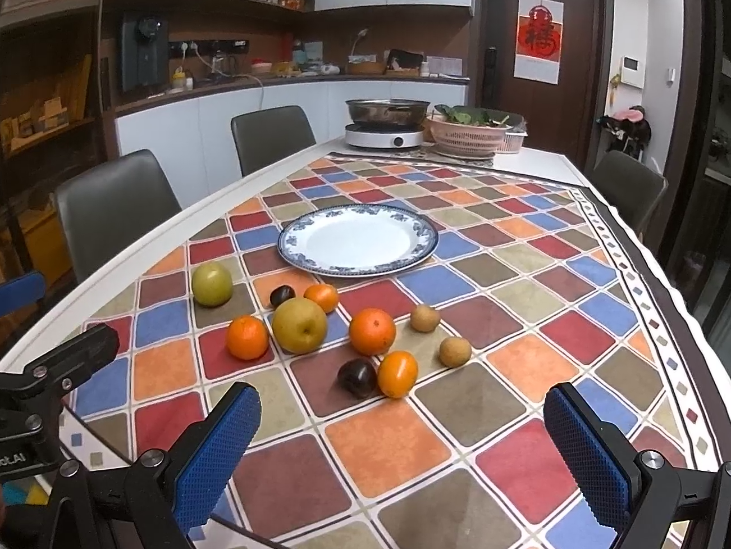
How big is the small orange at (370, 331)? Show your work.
Physical span: about 4.0 cm
Edge pixels: (348, 331), (396, 331)
Apparent span = 396 - 348 = 48 px
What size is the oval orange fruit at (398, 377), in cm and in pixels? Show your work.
Physical span: about 3.6 cm
Edge pixels: (398, 351), (398, 398)
Apparent span = 398 - 351 = 47 px
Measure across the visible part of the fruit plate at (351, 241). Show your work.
Physical span: about 21.6 cm
Edge pixels: (278, 240), (437, 240)
Apparent span = 437 - 278 = 159 px
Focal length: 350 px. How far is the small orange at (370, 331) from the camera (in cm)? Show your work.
Depth = focal length * physical span / apparent span = 350 * 4.0 / 48 = 29.2 cm
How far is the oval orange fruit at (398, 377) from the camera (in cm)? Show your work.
Depth = focal length * physical span / apparent span = 350 * 3.6 / 47 = 26.8 cm
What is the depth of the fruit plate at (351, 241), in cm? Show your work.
Depth = focal length * physical span / apparent span = 350 * 21.6 / 159 = 47.5 cm
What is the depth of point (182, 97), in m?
0.942
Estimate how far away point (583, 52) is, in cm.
184.5
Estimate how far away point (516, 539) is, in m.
0.163
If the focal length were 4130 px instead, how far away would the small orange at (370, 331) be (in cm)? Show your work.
Depth = focal length * physical span / apparent span = 4130 * 4.0 / 48 = 344.2 cm
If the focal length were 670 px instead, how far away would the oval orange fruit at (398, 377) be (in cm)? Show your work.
Depth = focal length * physical span / apparent span = 670 * 3.6 / 47 = 51.3 cm
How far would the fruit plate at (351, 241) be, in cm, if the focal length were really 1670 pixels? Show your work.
Depth = focal length * physical span / apparent span = 1670 * 21.6 / 159 = 226.9 cm
